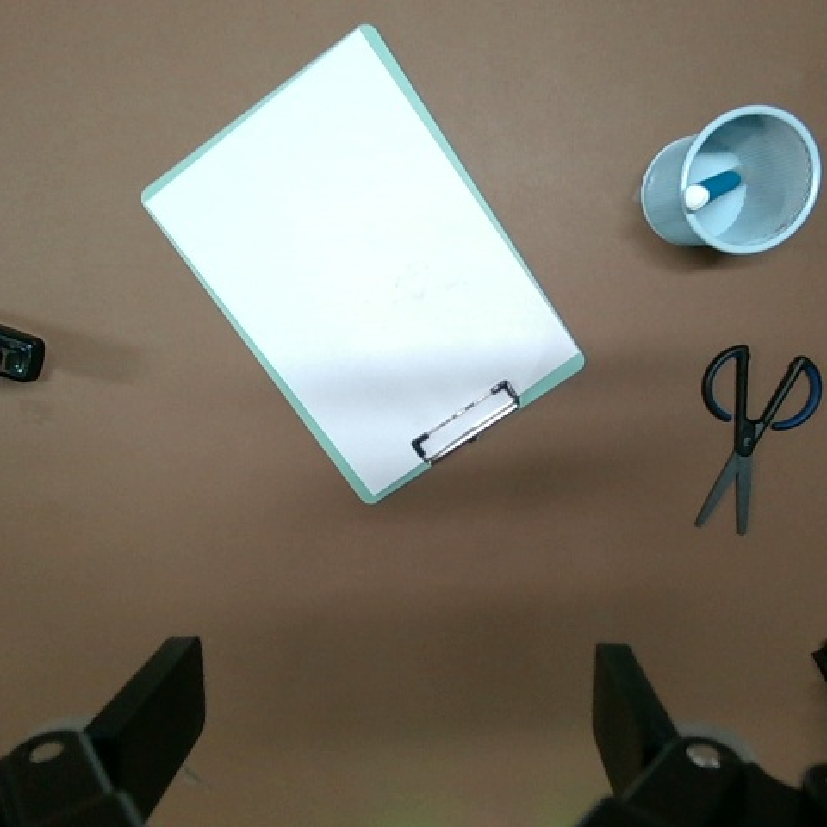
Measured only along the gripper's pointing direction, how far away from the fingertips is the clipboard at column 331, row 223 (mm)? Number only.
381
How far is it, along the gripper's heading, from the fingertips to the blue marker (mm)? Number only.
261
Give the lateral move that would center the gripper on the blue marker. Use mm. Number only. Use signs: + is left.
-166
You're trying to reach the clipboard at column 331, row 223. Move left or right?
left
